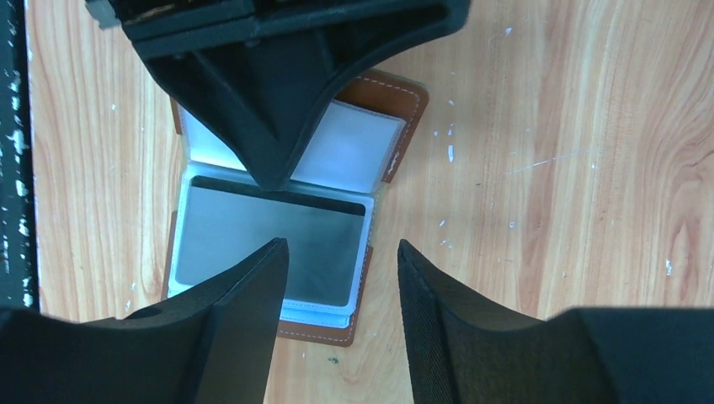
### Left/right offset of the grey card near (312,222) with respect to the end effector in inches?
For the grey card near (312,222): 0.6 in to the left.

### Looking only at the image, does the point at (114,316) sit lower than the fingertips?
Yes.

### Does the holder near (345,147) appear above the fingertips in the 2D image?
Yes.

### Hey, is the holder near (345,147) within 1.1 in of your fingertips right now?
no

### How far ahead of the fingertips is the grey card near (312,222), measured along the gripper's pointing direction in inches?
1.0 in from the fingertips.

